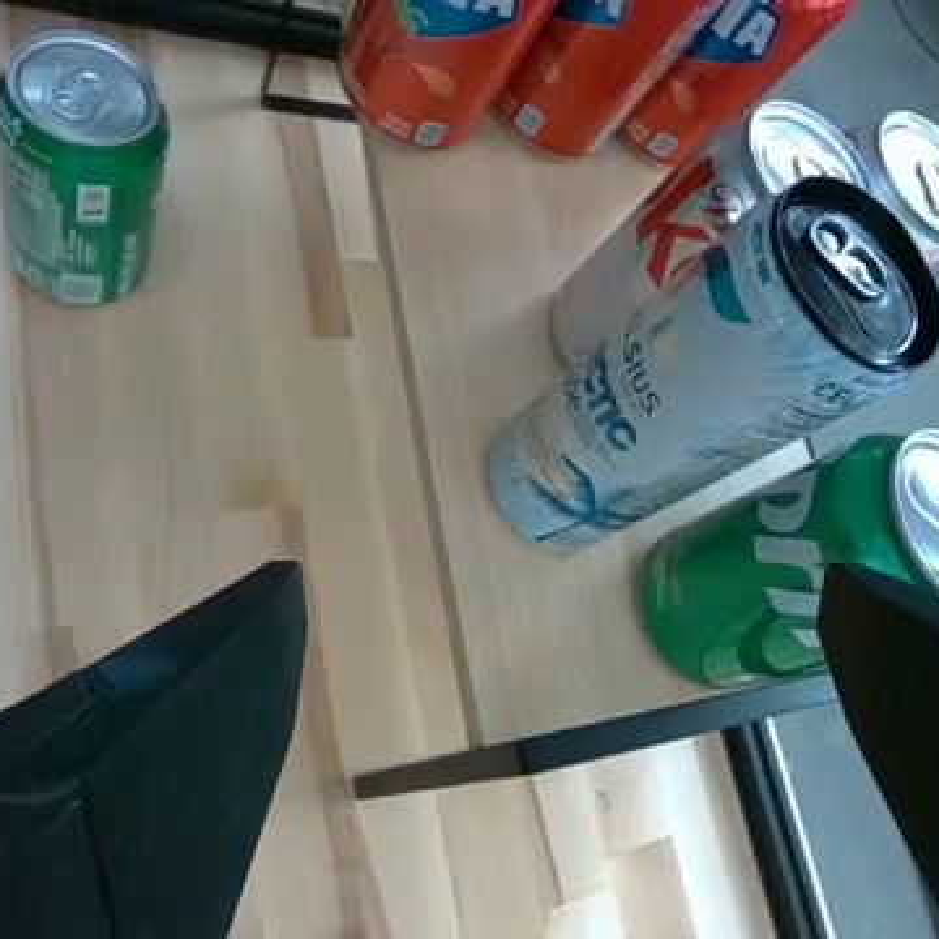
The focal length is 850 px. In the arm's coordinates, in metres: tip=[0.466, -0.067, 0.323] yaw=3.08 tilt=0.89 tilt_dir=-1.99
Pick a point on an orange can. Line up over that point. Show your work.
Orange can: at (434, 50)
Where the gripper would land: (242, 791)
Error right in the image ≈ 0.006 m
Error up in the image ≈ 0.237 m
Image right, in the arm's axes = (cos(yaw), sin(yaw)) = (cos(3.08), sin(3.08)) = (-0.998, 0.062)
Image up, in the arm's axes = (-sin(yaw), cos(yaw)) = (-0.062, -0.998)
Move = error right × image right + error up × image up = 0.006 × (-0.998, 0.062) + 0.237 × (-0.062, -0.998) = (-0.021, -0.236) m
New position = tip + move = (0.466, -0.067) + (-0.021, -0.236) = (0.445, -0.303) m
Distance to move = √((-0.021)² + (-0.236)²) = 0.237 m
Already lined up (within 0.02 m)? 0.237 ≥ 0.02, so no
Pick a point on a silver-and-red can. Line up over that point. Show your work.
Silver-and-red can: at (924, 178)
Where the gripper would land: (242, 791)
Error right in the image ≈ 0.174 m
Error up in the image ≈ 0.191 m
Image right, in the arm's axes = (cos(yaw), sin(yaw)) = (cos(3.08), sin(3.08)) = (-0.998, 0.062)
Image up, in the arm's axes = (-sin(yaw), cos(yaw)) = (-0.062, -0.998)
Move = error right × image right + error up × image up = 0.174 × (-0.998, 0.062) + 0.191 × (-0.062, -0.998) = (-0.185, -0.180) m
New position = tip + move = (0.466, -0.067) + (-0.185, -0.180) = (0.281, -0.247) m
Distance to move = √((-0.185)² + (-0.180)²) = 0.258 m
Already lined up (within 0.02 m)? 0.258 ≥ 0.02, so no
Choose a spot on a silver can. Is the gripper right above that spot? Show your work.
Silver can: at (781, 147)
Where the gripper would land: (242, 791)
Error right in the image ≈ 0.105 m
Error up in the image ≈ 0.176 m
Image right, in the arm's axes = (cos(yaw), sin(yaw)) = (cos(3.08), sin(3.08)) = (-0.998, 0.062)
Image up, in the arm's axes = (-sin(yaw), cos(yaw)) = (-0.062, -0.998)
Move = error right × image right + error up × image up = 0.105 × (-0.998, 0.062) + 0.176 × (-0.062, -0.998) = (-0.116, -0.169) m
New position = tip + move = (0.466, -0.067) + (-0.116, -0.169) = (0.350, -0.236) m
Distance to move = √((-0.116)² + (-0.169)²) = 0.205 m
Lined up (within 0.02 m)? 0.205 ≥ 0.02, so no
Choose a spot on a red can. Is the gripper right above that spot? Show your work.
Red can: at (757, 37)
Where the gripper would land: (242, 791)
Error right in the image ≈ 0.136 m
Error up in the image ≈ 0.280 m
Image right, in the arm's axes = (cos(yaw), sin(yaw)) = (cos(3.08), sin(3.08)) = (-0.998, 0.062)
Image up, in the arm's axes = (-sin(yaw), cos(yaw)) = (-0.062, -0.998)
Move = error right × image right + error up × image up = 0.136 × (-0.998, 0.062) + 0.280 × (-0.062, -0.998) = (-0.153, -0.271) m
New position = tip + move = (0.466, -0.067) + (-0.153, -0.271) = (0.313, -0.338) m
Distance to move = √((-0.153)² + (-0.271)²) = 0.311 m
Lined up (within 0.02 m)? 0.311 ≥ 0.02, so no
